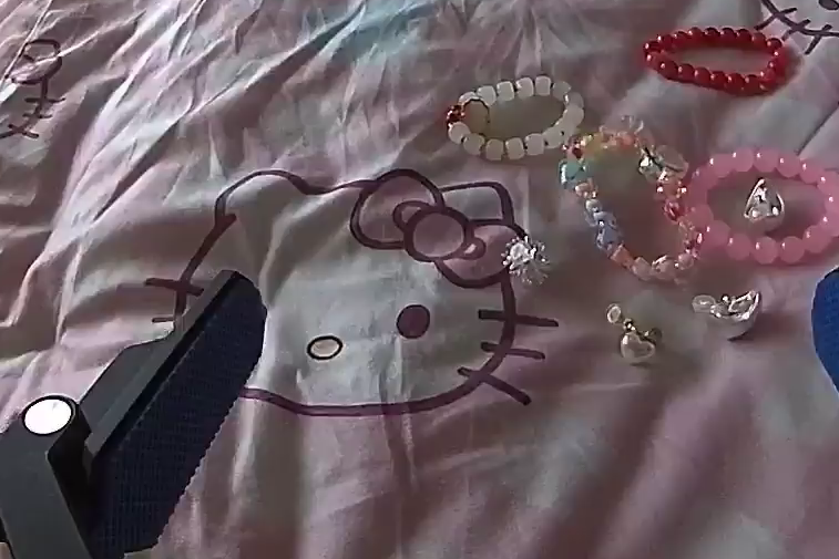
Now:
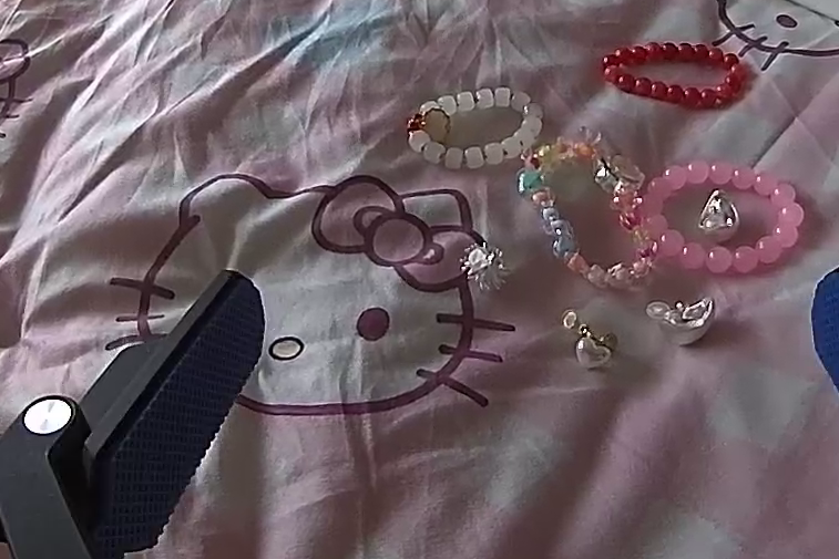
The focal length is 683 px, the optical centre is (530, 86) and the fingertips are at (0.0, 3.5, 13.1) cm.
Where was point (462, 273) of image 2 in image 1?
[504, 267]
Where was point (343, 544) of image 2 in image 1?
[382, 546]
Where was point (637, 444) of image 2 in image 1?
[682, 442]
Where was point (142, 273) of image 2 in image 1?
[178, 273]
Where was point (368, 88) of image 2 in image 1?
[406, 79]
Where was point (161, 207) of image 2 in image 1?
[196, 205]
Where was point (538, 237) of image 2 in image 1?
[581, 229]
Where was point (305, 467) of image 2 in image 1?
[344, 469]
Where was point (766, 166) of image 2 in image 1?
[812, 153]
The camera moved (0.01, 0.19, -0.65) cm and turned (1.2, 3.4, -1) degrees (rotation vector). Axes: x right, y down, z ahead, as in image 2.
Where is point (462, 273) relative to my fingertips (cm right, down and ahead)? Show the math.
Same point in image 1: (504, 267)
Lens distortion: small
With the camera's turn undone = (504, 267) rotated by (-1.2, -3.4, 1) degrees = (460, 282)
Parallax in y = 282 − 273 = 9 px, too small to triangulate
Depth ≈ 27.9 cm
Right of the camera ≈ -2.8 cm
Down from the camera ≈ 7.9 cm
From the fingertips = (right, down, depth) − fingertips = (-2.8, 7.9, 27.9) − (0.0, 3.5, 13.1) = (-2.8, 4.4, 14.8) cm
Is that point where the fingertips would close? no
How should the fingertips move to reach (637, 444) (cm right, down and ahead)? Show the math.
Same point in image 1: (682, 442)
Lens distortion: too large to triangulate
Depth ≈ 21.9 cm
Right of the camera ≈ 3.9 cm
Down from the camera ≈ 12.9 cm
From the fingertips = (right, down, depth) − fingertips = (3.9, 12.9, 21.9) − (0.0, 3.5, 13.1) = (3.9, 9.4, 8.8) cm
Is that point where the fingertips would close? no
